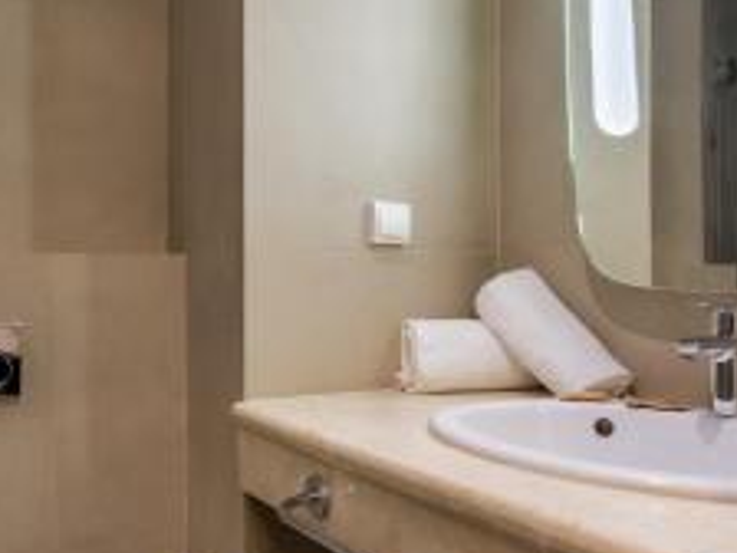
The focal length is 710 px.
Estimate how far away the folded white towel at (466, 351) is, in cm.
130.3
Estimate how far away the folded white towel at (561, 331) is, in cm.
128.5
